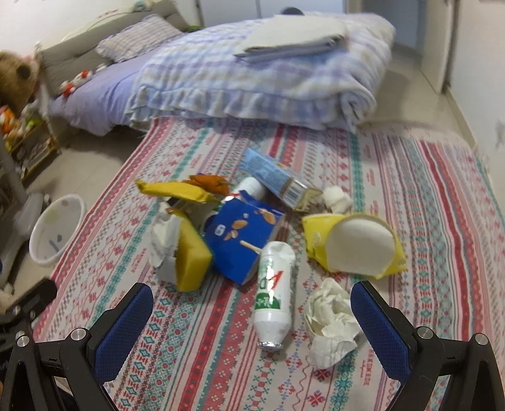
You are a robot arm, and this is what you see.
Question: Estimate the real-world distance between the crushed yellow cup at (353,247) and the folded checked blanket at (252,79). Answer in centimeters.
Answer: ~34.9 cm

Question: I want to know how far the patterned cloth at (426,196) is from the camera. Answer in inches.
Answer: ~11.9 in

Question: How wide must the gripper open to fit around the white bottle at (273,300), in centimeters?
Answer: ~3.6 cm

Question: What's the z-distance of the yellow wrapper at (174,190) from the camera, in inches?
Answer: ~11.0 in

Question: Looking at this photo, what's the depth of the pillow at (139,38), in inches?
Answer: ~50.3 in

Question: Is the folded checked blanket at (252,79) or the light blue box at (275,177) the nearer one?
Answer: the light blue box

